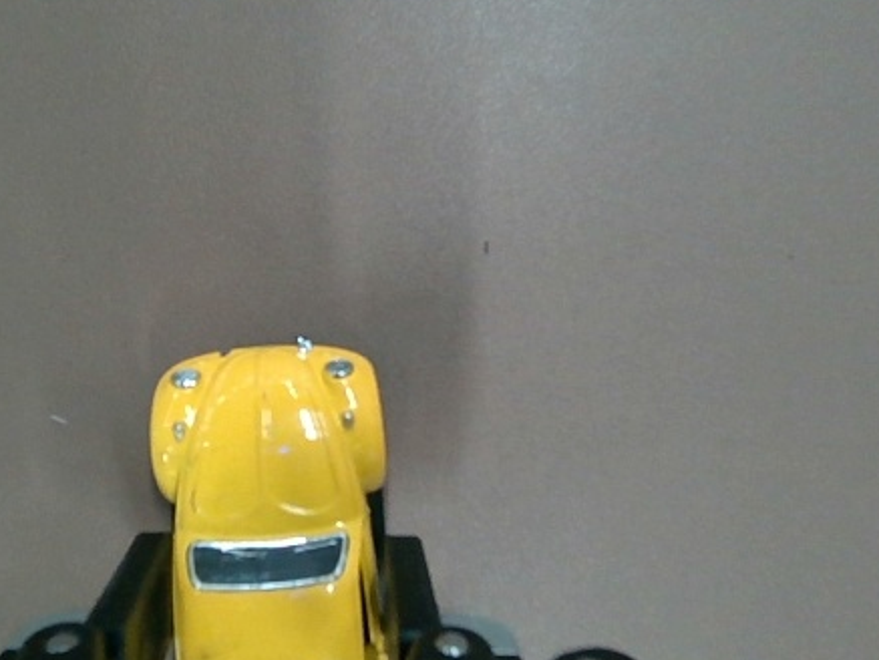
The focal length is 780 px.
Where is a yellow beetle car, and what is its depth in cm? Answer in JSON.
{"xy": [270, 461], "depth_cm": 13.9}
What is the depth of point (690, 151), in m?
0.168
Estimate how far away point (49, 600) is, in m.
0.170
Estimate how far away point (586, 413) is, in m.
0.169
